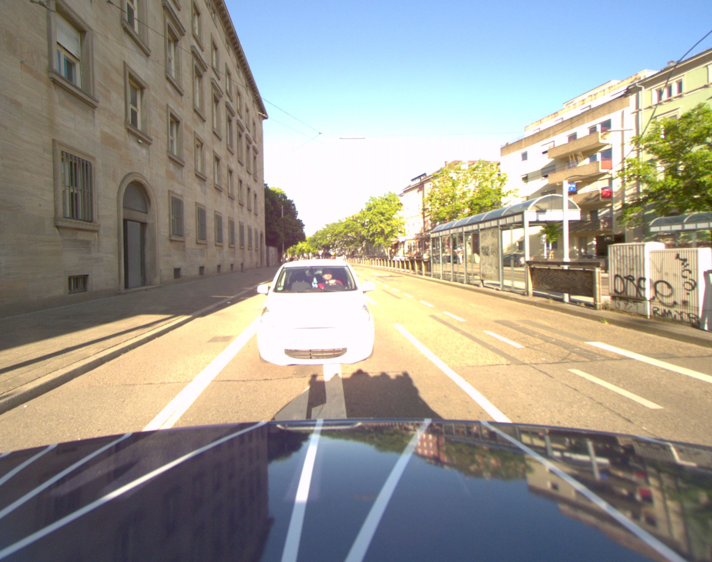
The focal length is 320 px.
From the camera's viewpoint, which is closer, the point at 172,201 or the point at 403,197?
the point at 172,201

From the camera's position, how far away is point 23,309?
705cm

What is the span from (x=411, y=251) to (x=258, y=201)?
1589 inches

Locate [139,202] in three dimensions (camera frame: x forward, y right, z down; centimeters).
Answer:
(1226, -917, -332)

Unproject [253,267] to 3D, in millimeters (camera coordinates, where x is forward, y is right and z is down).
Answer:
(32601, -11121, -1466)

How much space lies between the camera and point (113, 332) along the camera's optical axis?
648 cm

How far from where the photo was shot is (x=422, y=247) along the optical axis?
214 feet

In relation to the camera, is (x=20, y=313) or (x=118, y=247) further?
(x=118, y=247)

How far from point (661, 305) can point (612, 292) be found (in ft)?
3.18

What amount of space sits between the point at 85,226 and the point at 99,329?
4748 millimetres

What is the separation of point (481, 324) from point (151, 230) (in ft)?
43.8

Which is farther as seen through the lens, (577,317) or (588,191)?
(588,191)

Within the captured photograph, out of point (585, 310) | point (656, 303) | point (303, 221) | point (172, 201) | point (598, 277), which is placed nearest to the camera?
point (656, 303)

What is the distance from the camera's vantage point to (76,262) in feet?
28.5

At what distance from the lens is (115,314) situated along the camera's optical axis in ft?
26.6

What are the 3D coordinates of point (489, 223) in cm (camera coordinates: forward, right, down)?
(1199, 467, -209)

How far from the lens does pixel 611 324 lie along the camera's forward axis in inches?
278

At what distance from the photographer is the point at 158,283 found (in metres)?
13.4

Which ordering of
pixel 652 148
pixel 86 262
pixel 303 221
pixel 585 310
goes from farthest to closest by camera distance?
pixel 303 221, pixel 652 148, pixel 86 262, pixel 585 310

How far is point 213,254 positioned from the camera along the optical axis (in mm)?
20525

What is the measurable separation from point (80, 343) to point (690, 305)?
1085 cm

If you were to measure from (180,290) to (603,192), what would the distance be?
3706 cm

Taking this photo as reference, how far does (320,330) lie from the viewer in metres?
4.09
